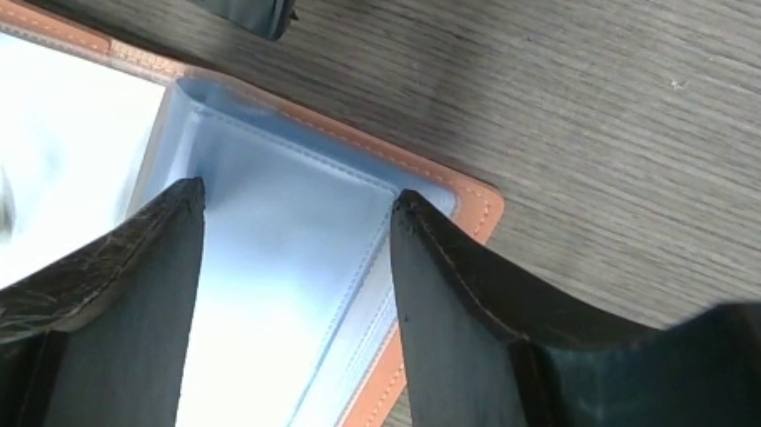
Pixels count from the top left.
If a pan meant to centre the wallet at [12, 110] went the wrong way, which edge of the view would the wallet at [12, 110] drift toward, right or left?
left
After giving the photo a quarter turn to the left, is the gripper above or below the wallet at [12, 110]?
above
